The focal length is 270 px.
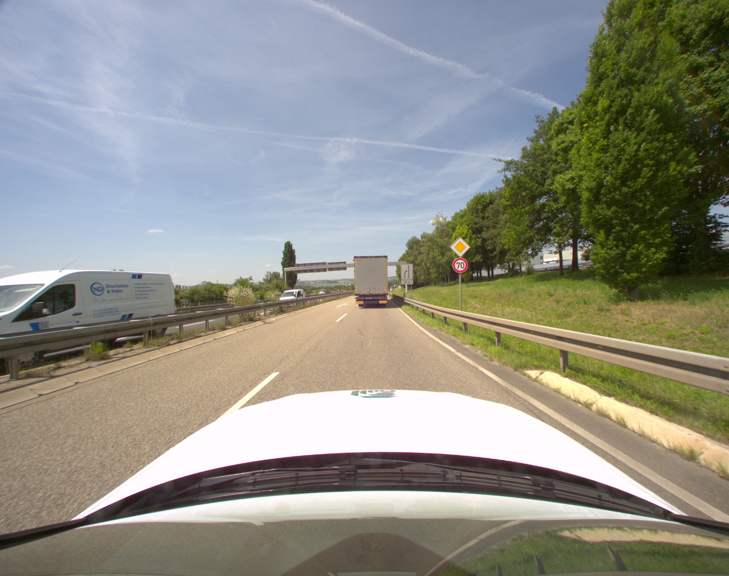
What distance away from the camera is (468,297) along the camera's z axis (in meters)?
20.3

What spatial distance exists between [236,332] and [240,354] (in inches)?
162

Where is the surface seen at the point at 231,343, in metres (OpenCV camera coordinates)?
(-4.05, 1.66, 7.99)

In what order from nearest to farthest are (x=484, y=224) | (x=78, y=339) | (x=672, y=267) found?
(x=78, y=339) → (x=672, y=267) → (x=484, y=224)

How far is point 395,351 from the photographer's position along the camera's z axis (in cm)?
649

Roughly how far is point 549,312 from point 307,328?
9285 mm

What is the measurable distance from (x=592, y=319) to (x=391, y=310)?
11935 mm

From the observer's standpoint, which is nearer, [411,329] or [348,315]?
[411,329]

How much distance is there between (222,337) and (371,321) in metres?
6.06

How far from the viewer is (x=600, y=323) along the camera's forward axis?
777cm

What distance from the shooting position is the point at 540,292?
46.3 ft

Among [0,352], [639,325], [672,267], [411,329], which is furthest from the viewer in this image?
[672,267]

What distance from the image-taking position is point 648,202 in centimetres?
784

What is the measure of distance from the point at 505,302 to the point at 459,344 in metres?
9.40

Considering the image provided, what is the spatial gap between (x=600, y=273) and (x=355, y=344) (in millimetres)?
8523

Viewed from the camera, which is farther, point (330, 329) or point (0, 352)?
point (330, 329)

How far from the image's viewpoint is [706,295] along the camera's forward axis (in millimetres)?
7683

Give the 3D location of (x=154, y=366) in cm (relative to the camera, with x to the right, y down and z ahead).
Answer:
(-456, 168, 578)

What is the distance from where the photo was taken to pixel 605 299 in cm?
945

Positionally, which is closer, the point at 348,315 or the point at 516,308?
the point at 516,308

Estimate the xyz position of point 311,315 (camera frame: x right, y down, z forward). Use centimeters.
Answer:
(-358, 173, 1672)

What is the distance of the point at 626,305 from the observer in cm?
833

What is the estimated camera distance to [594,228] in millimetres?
8947
